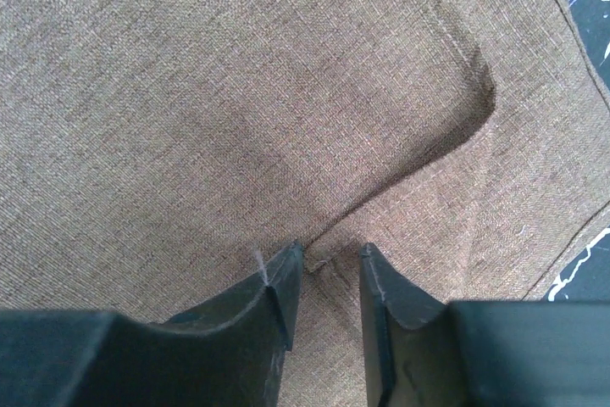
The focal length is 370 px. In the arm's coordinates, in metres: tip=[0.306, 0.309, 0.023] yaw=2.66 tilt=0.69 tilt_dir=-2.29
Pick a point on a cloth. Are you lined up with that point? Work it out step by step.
Cloth: pixel (213, 129)
Spot straight below the gripper: (325, 246)
Offset right in the image ~ -0.041 m
Offset up in the image ~ 0.048 m
Image right, in the arm's axes = (cos(yaw), sin(yaw)) = (cos(2.66), sin(2.66)) = (-0.886, 0.463)
Image up, in the arm's axes = (-sin(yaw), cos(yaw)) = (-0.463, -0.886)
Move = offset right * image right + offset up * image up = -0.041 * (-0.886, 0.463) + 0.048 * (-0.463, -0.886) = (0.014, -0.062) m
Target = tip + move = (0.306, 0.309) + (0.014, -0.062) = (0.320, 0.247) m
Length of the move = sqrt(0.014**2 + (-0.062)**2) = 0.064 m
Lined up (within 0.02 m)? 0.064 >= 0.02, so no
